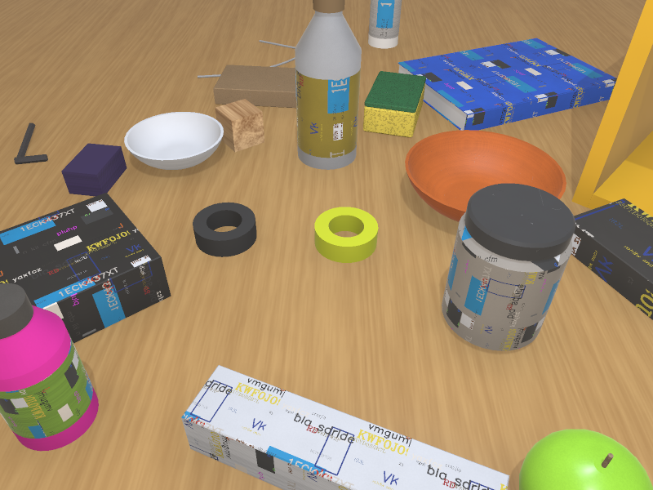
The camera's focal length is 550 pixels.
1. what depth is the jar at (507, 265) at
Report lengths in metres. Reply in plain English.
Seen from the camera, the jar at (507, 265) lies at a depth of 0.353m.
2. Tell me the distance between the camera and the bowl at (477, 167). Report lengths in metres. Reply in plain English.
The bowl at (477, 167) appears at a camera distance of 0.583m.
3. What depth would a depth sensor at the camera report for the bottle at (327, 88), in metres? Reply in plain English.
From the lens, the bottle at (327, 88) is about 0.535m away.
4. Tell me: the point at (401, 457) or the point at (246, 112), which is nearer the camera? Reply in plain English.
Measured from the camera, the closer of the point at (401, 457) and the point at (246, 112) is the point at (401, 457).
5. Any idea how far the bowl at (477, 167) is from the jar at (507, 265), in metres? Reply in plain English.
The bowl at (477, 167) and the jar at (507, 265) are 0.253m apart.
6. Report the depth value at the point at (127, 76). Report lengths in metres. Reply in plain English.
The camera is separated from the point at (127, 76) by 0.773m.
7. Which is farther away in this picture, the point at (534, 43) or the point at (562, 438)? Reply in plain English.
Comparing the point at (562, 438) and the point at (534, 43), the more distant object is the point at (534, 43).
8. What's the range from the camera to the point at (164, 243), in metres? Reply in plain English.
The z-distance from the camera to the point at (164, 243) is 0.499m.
